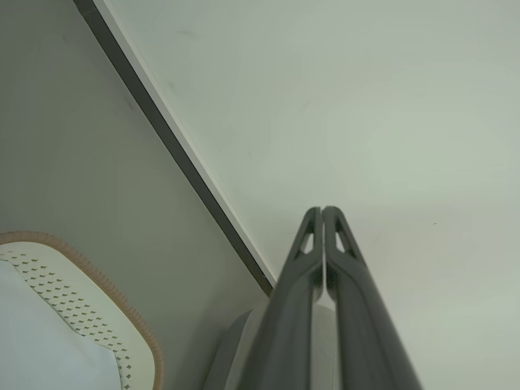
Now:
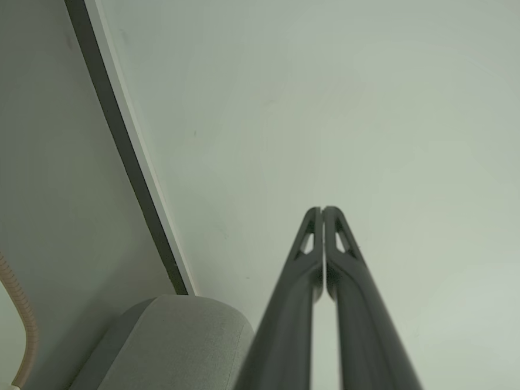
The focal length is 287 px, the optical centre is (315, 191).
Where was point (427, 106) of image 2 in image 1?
[471, 54]
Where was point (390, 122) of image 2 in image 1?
[434, 83]
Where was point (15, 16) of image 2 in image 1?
[83, 95]
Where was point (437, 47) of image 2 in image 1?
out of view
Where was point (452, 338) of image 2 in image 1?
out of view
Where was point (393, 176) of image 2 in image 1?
[453, 140]
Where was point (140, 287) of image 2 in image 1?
[238, 301]
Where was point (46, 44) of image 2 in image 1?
[112, 111]
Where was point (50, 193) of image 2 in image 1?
[147, 234]
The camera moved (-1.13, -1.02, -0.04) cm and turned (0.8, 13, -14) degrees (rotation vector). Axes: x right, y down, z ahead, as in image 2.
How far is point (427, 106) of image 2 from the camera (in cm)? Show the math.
Same point in image 1: (471, 54)
Lens distortion: small
Without the rotation = (471, 54) rotated by (-0.8, -13, 14) degrees = (419, 102)
Parallax in x = 419 - 427 = -8 px, too small to triangulate
Estimated depth ≈ 60.2 cm
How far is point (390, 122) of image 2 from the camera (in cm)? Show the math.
Same point in image 1: (434, 83)
Lens distortion: small
Without the rotation = (434, 83) rotated by (-0.8, -13, 14) degrees = (383, 117)
Parallax in x = 383 - 390 = -7 px, too small to triangulate
Estimated depth ≈ 62.2 cm
